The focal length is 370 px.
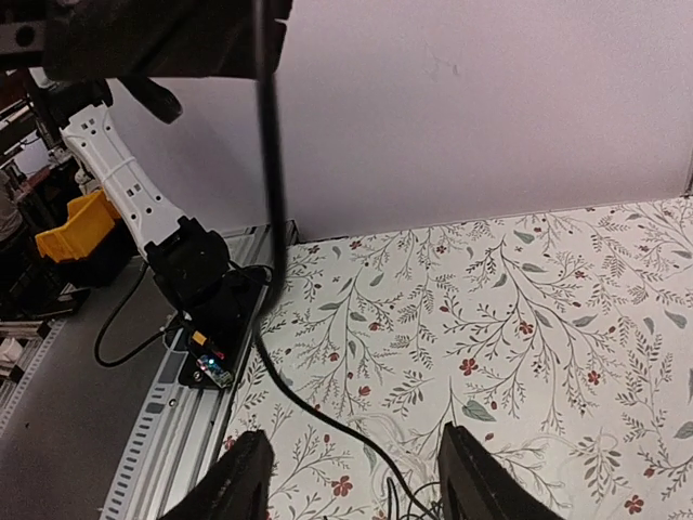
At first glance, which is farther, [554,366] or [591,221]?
[591,221]

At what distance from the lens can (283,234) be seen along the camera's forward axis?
59.9 centimetres

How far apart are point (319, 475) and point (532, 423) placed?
0.192 m

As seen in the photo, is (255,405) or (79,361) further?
(79,361)

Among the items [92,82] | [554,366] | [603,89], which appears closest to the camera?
[554,366]

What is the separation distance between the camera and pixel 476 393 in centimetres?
31.2

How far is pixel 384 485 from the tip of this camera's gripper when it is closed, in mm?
225

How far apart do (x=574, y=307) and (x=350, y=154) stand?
369 millimetres

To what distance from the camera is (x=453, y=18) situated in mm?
385

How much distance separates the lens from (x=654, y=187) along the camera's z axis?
0.473m

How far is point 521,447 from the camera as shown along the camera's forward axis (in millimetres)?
260

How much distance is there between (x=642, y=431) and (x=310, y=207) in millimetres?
549

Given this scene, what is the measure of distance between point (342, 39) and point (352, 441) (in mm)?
465

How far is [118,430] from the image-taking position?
36.4cm

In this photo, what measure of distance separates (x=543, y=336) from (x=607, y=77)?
375 mm

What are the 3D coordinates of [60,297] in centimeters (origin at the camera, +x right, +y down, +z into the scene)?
(-64.1, 8.7, 64.7)

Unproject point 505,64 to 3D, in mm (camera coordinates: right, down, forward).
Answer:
(207, -255, 412)

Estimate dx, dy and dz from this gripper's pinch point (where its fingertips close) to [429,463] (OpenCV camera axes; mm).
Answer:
(67, 121, 181)

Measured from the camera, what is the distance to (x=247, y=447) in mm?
83

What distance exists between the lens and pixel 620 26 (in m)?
0.334

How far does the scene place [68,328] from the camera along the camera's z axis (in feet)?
1.841

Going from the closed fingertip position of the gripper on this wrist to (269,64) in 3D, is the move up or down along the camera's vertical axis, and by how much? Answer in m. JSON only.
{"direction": "up", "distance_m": 0.113}

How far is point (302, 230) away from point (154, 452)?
16.75 inches

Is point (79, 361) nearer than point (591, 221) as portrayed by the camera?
No

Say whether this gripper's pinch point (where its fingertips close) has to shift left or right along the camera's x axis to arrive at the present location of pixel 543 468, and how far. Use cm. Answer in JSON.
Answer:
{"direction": "right", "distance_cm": 15.8}

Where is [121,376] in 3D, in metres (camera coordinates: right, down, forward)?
(-0.319, 0.166, 0.435)

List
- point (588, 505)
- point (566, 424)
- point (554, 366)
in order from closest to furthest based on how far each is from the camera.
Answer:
point (588, 505) → point (566, 424) → point (554, 366)
